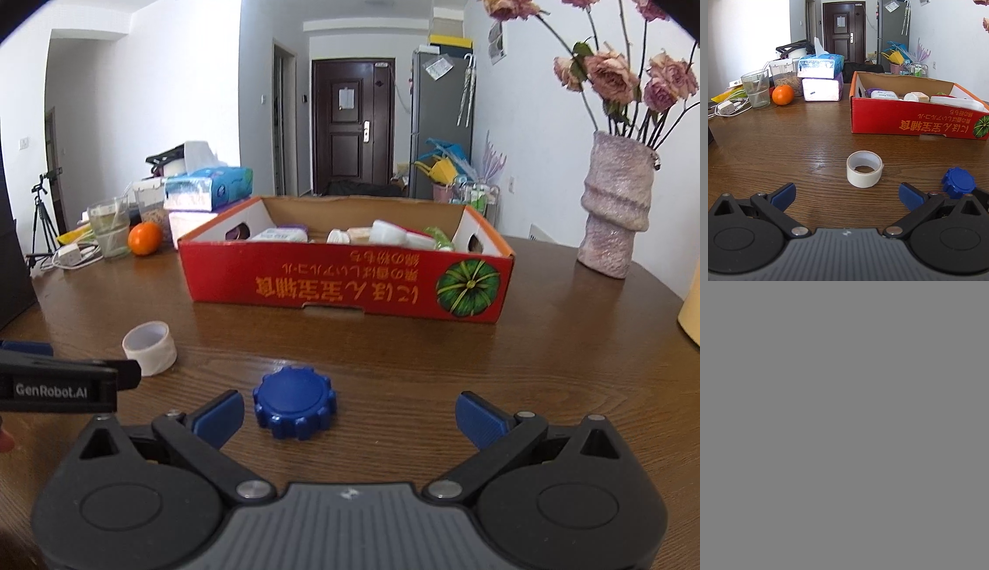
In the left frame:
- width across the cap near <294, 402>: 5.2 cm
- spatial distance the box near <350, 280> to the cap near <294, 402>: 13.3 cm
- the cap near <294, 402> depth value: 18.6 cm
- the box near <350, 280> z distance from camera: 28.5 cm
